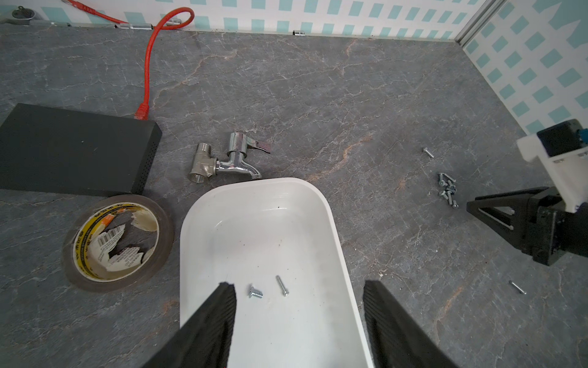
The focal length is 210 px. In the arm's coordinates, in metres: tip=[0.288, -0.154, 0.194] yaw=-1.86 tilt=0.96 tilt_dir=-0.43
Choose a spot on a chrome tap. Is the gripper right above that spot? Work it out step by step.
Chrome tap: at (207, 166)
Where the gripper would land: (267, 293)
Gap right in the image ≈ -0.092 m
Gap up in the image ≈ 0.144 m
Image right, in the arm's axes = (cos(yaw), sin(yaw)) = (cos(-1.86), sin(-1.86)) = (-0.285, -0.958)
Image up, in the arm's axes = (-sin(yaw), cos(yaw)) = (0.958, -0.285)
Move = gap right × image right + gap up × image up = -0.092 × (-0.285, -0.958) + 0.144 × (0.958, -0.285) = (0.164, 0.047) m
Target = tip + move = (0.288, -0.154) + (0.164, 0.047) = (0.452, -0.107) m
Distance to move = √(0.164² + 0.047²) = 0.171 m
Lined up (within 0.02 m)? 0.171 ≥ 0.02, so no
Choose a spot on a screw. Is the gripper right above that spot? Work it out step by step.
Screw: at (284, 290)
Where the gripper would land: (267, 293)
Gap right in the image ≈ 0.021 m
Gap up in the image ≈ 0.003 m
Image right, in the arm's axes = (cos(yaw), sin(yaw)) = (cos(-1.86), sin(-1.86)) = (-0.285, -0.958)
Image up, in the arm's axes = (-sin(yaw), cos(yaw)) = (0.958, -0.285)
Move = gap right × image right + gap up × image up = 0.021 × (-0.285, -0.958) + 0.003 × (0.958, -0.285) = (-0.003, -0.021) m
Target = tip + move = (0.288, -0.154) + (-0.003, -0.021) = (0.285, -0.175) m
Distance to move = √((-0.003)² + (-0.021)²) = 0.021 m
Lined up (within 0.02 m)? 0.021 ≥ 0.02, so no
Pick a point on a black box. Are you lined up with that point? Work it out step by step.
Black box: at (74, 152)
Where the gripper would land: (267, 293)
Gap right in the image ≈ -0.244 m
Gap up in the image ≈ 0.142 m
Image right, in the arm's axes = (cos(yaw), sin(yaw)) = (cos(-1.86), sin(-1.86)) = (-0.285, -0.958)
Image up, in the arm's axes = (-sin(yaw), cos(yaw)) = (0.958, -0.285)
Move = gap right × image right + gap up × image up = -0.244 × (-0.285, -0.958) + 0.142 × (0.958, -0.285) = (0.206, 0.193) m
Target = tip + move = (0.288, -0.154) + (0.206, 0.193) = (0.494, 0.039) m
Distance to move = √(0.206² + 0.193²) = 0.282 m
Lined up (within 0.02 m)? 0.282 ≥ 0.02, so no
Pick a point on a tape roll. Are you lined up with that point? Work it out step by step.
Tape roll: at (105, 265)
Where the gripper would land: (267, 293)
Gap right in the image ≈ -0.180 m
Gap up in the image ≈ 0.026 m
Image right, in the arm's axes = (cos(yaw), sin(yaw)) = (cos(-1.86), sin(-1.86)) = (-0.285, -0.958)
Image up, in the arm's axes = (-sin(yaw), cos(yaw)) = (0.958, -0.285)
Move = gap right × image right + gap up × image up = -0.180 × (-0.285, -0.958) + 0.026 × (0.958, -0.285) = (0.076, 0.165) m
Target = tip + move = (0.288, -0.154) + (0.076, 0.165) = (0.364, 0.011) m
Distance to move = √(0.076² + 0.165²) = 0.182 m
Lined up (within 0.02 m)? 0.182 ≥ 0.02, so no
